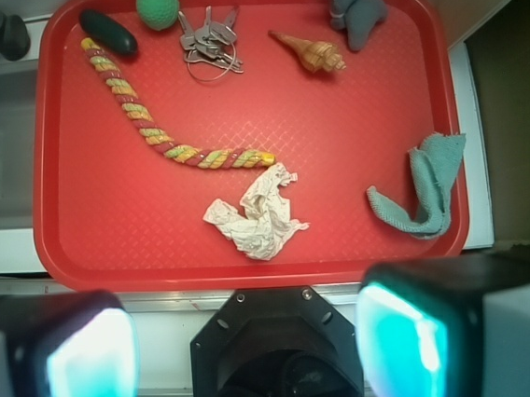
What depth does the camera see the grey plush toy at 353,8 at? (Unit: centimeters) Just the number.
31.5
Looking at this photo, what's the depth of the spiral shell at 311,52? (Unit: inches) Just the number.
12.3
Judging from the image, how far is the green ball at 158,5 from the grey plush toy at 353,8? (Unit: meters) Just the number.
0.204
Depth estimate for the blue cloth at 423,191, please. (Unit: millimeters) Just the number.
302
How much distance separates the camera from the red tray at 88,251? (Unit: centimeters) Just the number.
31.3
